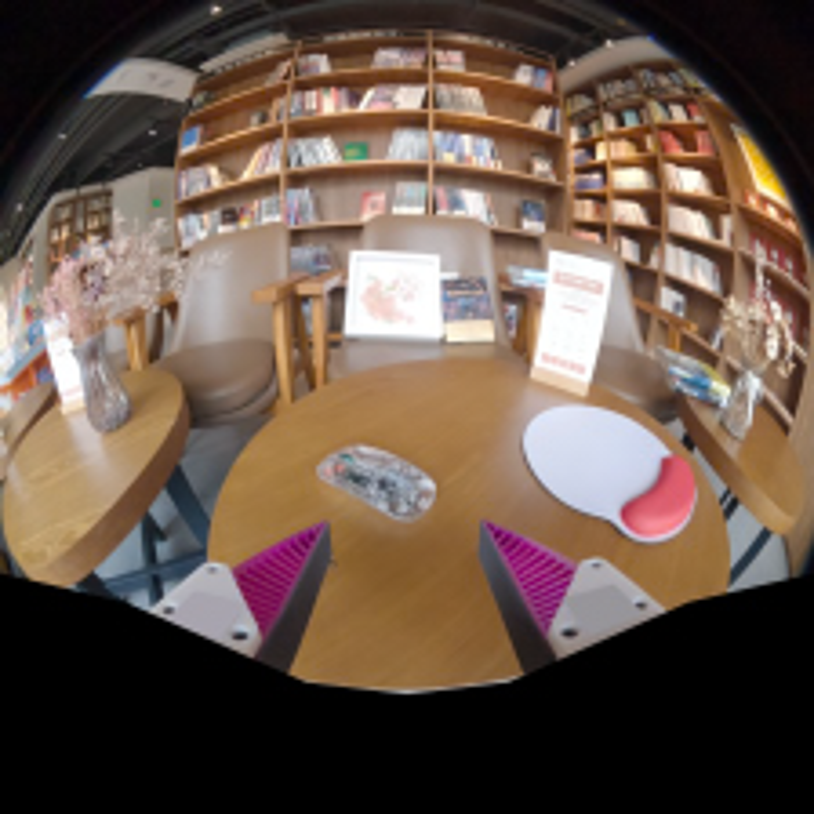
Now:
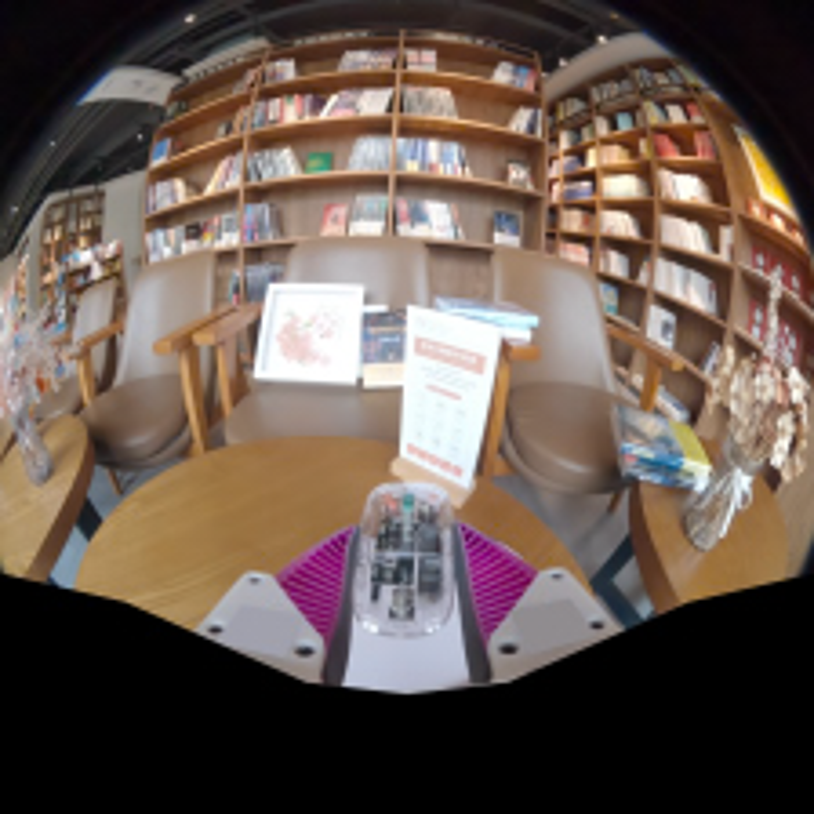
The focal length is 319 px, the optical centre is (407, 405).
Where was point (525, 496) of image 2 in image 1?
hidden
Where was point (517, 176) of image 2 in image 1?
[542, 168]
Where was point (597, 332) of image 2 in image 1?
[626, 303]
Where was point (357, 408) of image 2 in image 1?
[451, 355]
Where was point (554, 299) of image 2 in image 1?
hidden
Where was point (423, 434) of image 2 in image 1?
[557, 343]
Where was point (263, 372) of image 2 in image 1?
[353, 328]
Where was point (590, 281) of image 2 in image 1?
[617, 260]
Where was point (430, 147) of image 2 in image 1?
[464, 140]
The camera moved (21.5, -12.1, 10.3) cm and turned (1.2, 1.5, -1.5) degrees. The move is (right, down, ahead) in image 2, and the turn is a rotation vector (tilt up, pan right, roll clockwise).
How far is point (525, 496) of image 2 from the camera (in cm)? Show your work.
Match in image 1: hidden, so can't triangulate
Depth by eye ≈ 122.9 cm
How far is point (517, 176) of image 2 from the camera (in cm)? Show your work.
Match in image 1: (542, 168)
Lens distortion: too large to triangulate
Depth by eye ≈ 144.4 cm
